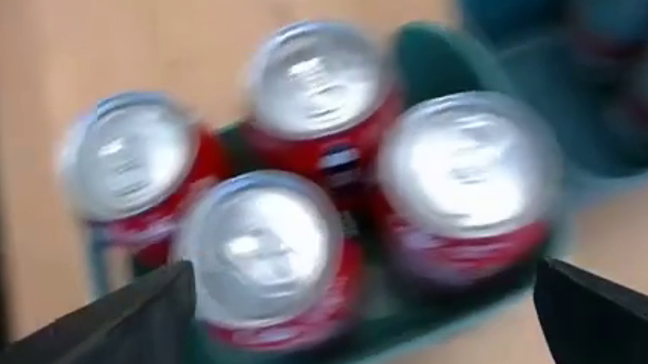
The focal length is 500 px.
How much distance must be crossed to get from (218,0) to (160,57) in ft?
0.200

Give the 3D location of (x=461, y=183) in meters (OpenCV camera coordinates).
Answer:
(0.047, 0.001, 0.168)

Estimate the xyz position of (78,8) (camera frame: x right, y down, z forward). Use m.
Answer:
(-0.191, -0.136, 0.392)

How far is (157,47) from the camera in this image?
14.45 inches

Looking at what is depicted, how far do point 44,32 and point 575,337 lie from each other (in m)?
0.421

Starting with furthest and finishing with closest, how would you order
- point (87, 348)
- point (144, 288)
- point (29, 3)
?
point (29, 3) > point (144, 288) > point (87, 348)

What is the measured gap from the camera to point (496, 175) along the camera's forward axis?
0.552 ft

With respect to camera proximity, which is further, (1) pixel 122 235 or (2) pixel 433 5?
(2) pixel 433 5

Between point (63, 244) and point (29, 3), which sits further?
point (29, 3)

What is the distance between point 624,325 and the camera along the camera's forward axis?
8.2 centimetres

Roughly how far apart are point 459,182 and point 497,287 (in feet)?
0.181

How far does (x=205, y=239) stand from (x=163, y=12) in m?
0.260

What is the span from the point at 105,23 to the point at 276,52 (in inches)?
9.61

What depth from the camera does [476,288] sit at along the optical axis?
0.626 ft

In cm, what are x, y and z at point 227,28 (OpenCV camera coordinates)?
(-6.9, -11.1, 36.4)

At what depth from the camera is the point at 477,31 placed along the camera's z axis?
0.980 ft

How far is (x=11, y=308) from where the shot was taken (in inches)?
12.08

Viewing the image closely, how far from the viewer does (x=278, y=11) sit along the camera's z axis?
364 mm

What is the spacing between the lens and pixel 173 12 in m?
0.377

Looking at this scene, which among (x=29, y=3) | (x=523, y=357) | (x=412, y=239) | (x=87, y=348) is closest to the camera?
(x=87, y=348)

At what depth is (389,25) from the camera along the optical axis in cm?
34.6

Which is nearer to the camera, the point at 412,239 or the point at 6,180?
the point at 412,239

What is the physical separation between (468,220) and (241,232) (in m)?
0.079
